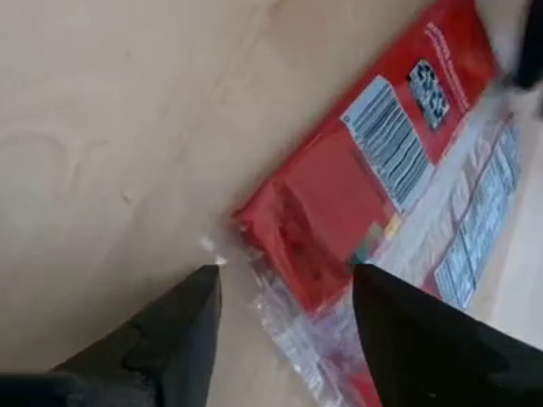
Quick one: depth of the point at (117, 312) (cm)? About 8.6cm from the camera.
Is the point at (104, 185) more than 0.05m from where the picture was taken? yep
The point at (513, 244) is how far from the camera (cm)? That's 23.5cm.
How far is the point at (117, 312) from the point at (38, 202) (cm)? My estimate is 2.7cm.
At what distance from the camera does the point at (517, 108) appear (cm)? About 23.5cm from the camera.
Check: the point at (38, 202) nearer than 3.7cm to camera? nope
